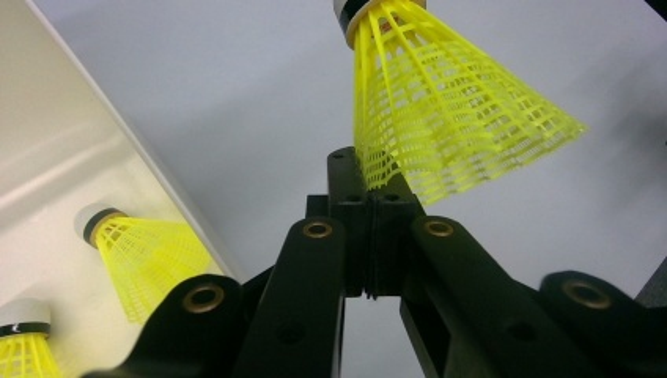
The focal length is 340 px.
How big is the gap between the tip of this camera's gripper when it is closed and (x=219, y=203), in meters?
0.17

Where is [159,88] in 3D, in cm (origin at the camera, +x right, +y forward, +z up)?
(-13.7, 26.7, 7.9)

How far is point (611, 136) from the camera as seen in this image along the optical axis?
1.091ft

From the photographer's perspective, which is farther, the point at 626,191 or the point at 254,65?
the point at 626,191

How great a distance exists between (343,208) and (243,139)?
201 millimetres

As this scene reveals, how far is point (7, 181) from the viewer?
0.23 metres

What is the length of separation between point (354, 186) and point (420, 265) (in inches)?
1.19

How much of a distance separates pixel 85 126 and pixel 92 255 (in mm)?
91

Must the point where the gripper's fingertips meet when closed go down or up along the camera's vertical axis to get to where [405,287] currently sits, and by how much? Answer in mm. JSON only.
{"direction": "down", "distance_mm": 30}

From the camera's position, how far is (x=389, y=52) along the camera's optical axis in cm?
9.8

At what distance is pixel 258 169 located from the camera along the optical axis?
0.869 feet

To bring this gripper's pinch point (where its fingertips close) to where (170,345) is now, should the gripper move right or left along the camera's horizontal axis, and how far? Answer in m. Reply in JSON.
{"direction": "left", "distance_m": 0.030}

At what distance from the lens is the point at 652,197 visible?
32.2cm

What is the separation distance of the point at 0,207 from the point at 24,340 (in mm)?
93

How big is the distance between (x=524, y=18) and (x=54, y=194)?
0.45 meters

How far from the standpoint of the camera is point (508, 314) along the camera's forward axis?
0.179 ft

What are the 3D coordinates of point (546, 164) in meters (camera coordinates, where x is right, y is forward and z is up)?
(0.195, 0.311, 0.023)

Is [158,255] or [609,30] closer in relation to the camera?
[158,255]

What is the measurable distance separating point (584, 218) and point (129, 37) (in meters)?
0.42

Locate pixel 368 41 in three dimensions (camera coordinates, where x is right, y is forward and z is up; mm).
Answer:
(10, 100, 43)

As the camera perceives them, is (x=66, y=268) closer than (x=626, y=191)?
Yes

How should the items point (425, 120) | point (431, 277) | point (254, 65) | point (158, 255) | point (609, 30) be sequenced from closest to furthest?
point (431, 277) < point (425, 120) < point (158, 255) < point (254, 65) < point (609, 30)

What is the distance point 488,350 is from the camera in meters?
0.05

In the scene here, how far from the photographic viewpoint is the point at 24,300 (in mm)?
201

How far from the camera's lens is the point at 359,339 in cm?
24.6

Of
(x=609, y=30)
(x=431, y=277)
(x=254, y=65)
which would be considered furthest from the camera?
(x=609, y=30)

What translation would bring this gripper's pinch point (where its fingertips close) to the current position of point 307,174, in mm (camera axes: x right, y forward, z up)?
(-25, 163, 7)
